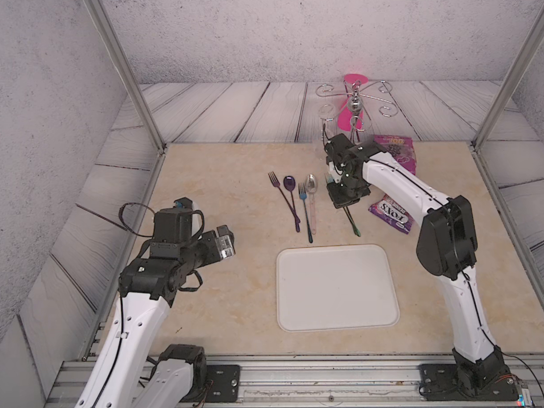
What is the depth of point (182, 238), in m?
0.59
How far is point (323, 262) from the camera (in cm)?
92.7
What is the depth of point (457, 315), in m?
0.63
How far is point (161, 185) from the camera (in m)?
1.13
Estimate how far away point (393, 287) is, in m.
0.88
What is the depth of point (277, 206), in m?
1.07
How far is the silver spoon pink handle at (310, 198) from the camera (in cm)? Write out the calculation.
Opposite edges: (310, 173), (310, 224)
Physical span ≈ 17.0 cm
Apparent span = 224 − 173 = 51 px
Focal length ≈ 340 px
Depth = focal length × physical span / apparent span = 340 × 17.0 / 51 = 113.3 cm
